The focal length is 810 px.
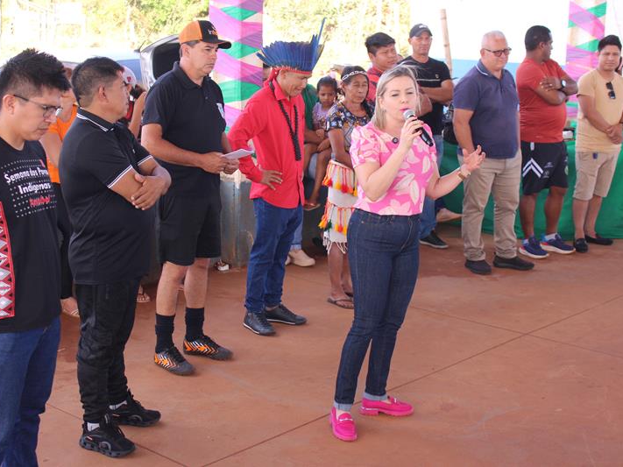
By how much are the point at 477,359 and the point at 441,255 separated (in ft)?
9.60

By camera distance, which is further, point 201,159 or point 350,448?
point 201,159

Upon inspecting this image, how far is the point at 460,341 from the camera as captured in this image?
18.5 feet

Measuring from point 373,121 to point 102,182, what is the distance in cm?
139

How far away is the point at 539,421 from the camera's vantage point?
14.3 ft

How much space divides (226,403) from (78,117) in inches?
70.5

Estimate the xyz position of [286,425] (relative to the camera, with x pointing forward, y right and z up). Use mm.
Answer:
(4265, -129, -1009)

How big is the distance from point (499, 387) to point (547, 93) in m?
3.84

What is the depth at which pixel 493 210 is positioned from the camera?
28.8ft

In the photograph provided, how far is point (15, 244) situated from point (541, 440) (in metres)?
2.73

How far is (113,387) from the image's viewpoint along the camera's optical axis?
4138mm

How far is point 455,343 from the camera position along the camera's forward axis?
18.3 ft

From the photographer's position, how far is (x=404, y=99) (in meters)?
3.99

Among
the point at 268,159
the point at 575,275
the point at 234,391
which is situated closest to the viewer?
the point at 234,391

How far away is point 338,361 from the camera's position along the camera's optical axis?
17.1 ft

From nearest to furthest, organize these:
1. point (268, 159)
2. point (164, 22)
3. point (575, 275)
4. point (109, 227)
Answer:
1. point (109, 227)
2. point (268, 159)
3. point (575, 275)
4. point (164, 22)

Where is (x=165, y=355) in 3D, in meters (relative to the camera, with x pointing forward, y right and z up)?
(4.92, -0.89, -0.74)

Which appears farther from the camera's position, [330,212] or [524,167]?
[524,167]

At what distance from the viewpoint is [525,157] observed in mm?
8002

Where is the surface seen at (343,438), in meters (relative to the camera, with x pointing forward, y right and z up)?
(4.08, 0.16, -1.03)

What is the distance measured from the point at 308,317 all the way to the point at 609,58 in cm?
430

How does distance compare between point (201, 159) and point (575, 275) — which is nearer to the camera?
point (201, 159)

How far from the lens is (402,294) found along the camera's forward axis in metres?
4.13
